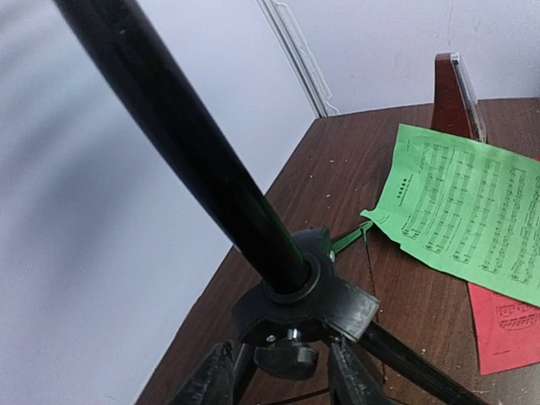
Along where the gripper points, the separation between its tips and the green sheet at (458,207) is 265 mm.
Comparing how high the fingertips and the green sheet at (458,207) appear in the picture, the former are lower.
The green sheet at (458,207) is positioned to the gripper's right.
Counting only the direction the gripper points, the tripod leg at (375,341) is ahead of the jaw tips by 12 mm.
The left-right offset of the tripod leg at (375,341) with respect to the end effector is 41 mm right.
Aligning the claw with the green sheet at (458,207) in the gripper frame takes 257 mm right and 58 mm down.
